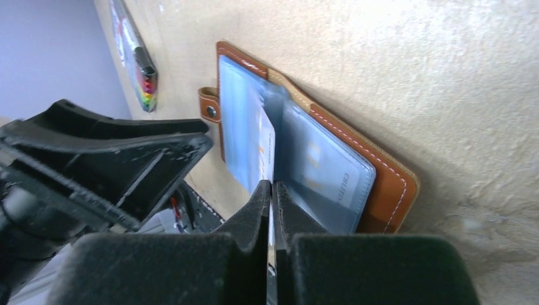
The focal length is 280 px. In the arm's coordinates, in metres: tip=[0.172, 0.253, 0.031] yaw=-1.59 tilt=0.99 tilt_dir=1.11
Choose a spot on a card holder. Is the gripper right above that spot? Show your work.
Card holder: pixel (257, 101)
Spot straight below the gripper: (305, 170)
Gap right in the picture ≈ -0.023 m
Gap up in the picture ≈ 0.040 m
Picture right, in the arm's axes = (cos(yaw), sin(yaw)) = (cos(-1.59), sin(-1.59)) = (-0.019, -1.000)
Picture up, in the arm's axes = (-sin(yaw), cos(yaw)) = (1.000, -0.019)
Move = gap right × picture right + gap up × picture up = -0.023 × (-0.019, -1.000) + 0.040 × (1.000, -0.019) = (0.040, 0.022) m
Goal = tip + move = (0.172, 0.253) + (0.040, 0.022) = (0.212, 0.275) m
Length of the move = √(0.040² + 0.022²) = 0.046 m
Lined up (within 0.02 m)? 0.046 ≥ 0.02, so no
